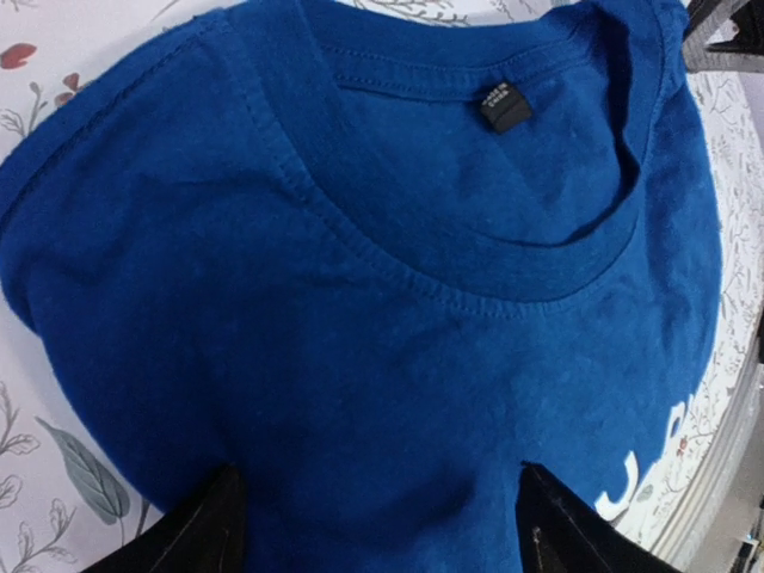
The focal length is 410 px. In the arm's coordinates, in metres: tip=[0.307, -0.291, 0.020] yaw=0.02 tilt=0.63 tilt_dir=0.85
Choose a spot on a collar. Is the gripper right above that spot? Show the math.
Collar: pixel (478, 256)
Spot straight below the gripper: (366, 473)
Offset right in the image ≈ 0.038 m
Offset up in the image ≈ 0.059 m
Image right, in the arm's axes = (cos(yaw), sin(yaw)) = (cos(0.02), sin(0.02)) = (1.000, 0.020)
Image up, in the arm's axes = (-sin(yaw), cos(yaw)) = (-0.020, 1.000)
Move = offset right * image right + offset up * image up = 0.038 * (1.000, 0.020) + 0.059 * (-0.020, 1.000) = (0.037, 0.060) m
Target = tip + move = (0.307, -0.291) + (0.037, 0.060) = (0.344, -0.231) m
Length of the move = sqrt(0.037^2 + 0.060^2) = 0.070 m
Lined up (within 0.02 m)? 0.070 >= 0.02, so no
